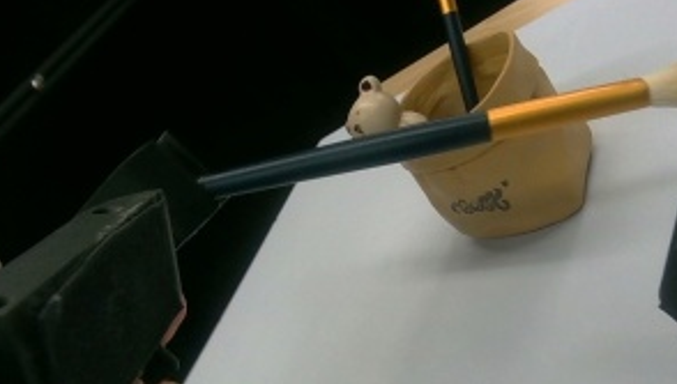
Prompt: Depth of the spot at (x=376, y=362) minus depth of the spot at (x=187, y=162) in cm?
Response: ~15.8 cm

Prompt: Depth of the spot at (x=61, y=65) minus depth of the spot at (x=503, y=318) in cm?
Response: ~86.9 cm

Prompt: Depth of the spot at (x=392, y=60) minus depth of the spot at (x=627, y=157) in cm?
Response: ~124.5 cm

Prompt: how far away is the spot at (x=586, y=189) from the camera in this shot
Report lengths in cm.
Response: ~23.2 cm

